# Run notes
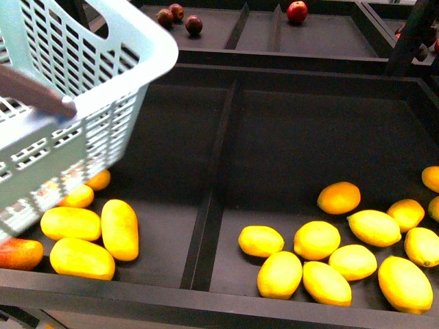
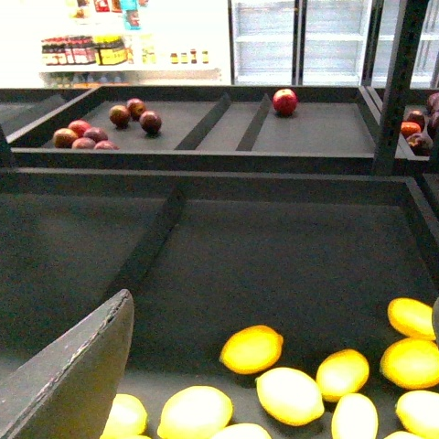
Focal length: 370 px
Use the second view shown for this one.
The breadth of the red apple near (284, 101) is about 0.10 meters.
